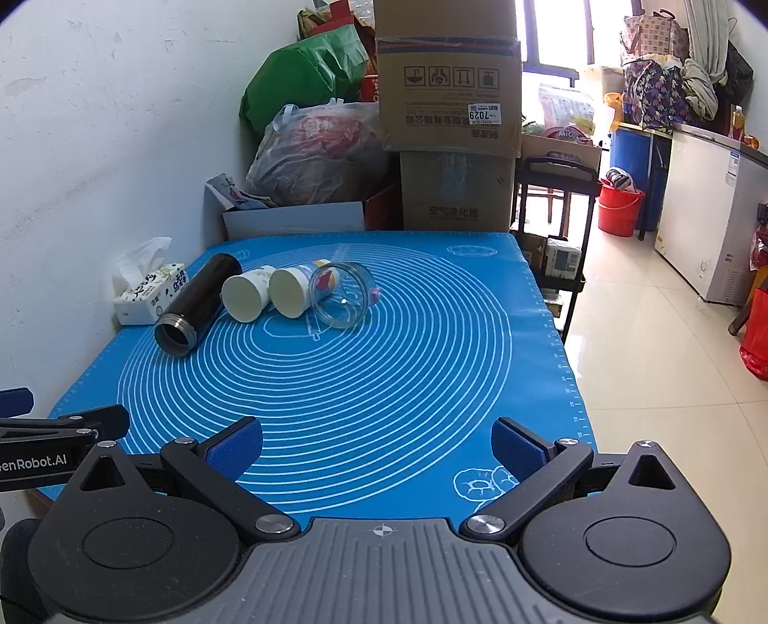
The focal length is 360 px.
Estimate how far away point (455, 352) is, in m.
0.409
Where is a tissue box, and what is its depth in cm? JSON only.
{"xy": [142, 304], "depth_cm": 48.7}
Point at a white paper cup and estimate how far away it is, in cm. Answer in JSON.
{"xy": [244, 293], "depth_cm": 46.7}
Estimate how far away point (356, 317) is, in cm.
46.1
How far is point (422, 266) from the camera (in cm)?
59.4
